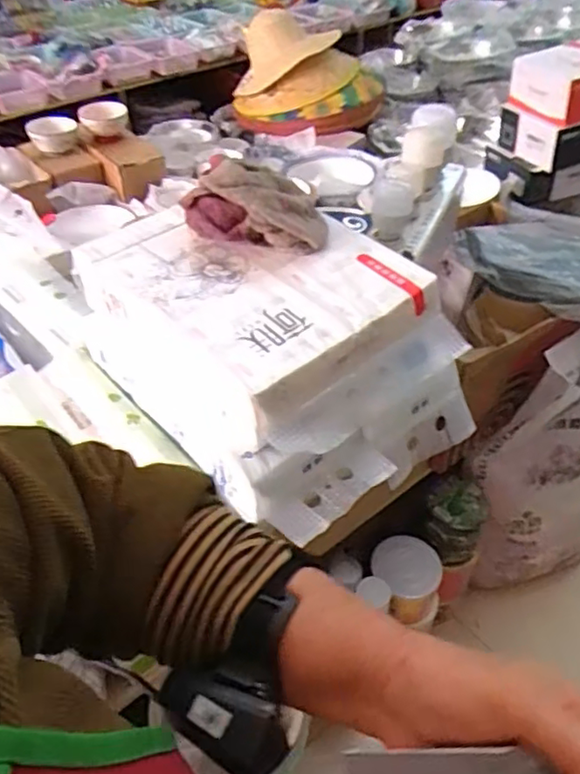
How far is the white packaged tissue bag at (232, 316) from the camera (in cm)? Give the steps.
Opposite edges: (146, 381), (344, 225)
True span ≈ 31.2 cm
Span in pixels = √((344 − 146)² + (381 − 225)²) = 252 px
Focal length ≈ 610 px
Distance from the camera = focal length × true span ÷ span in pixels = 610 × 31.2 ÷ 252 = 75.5 cm
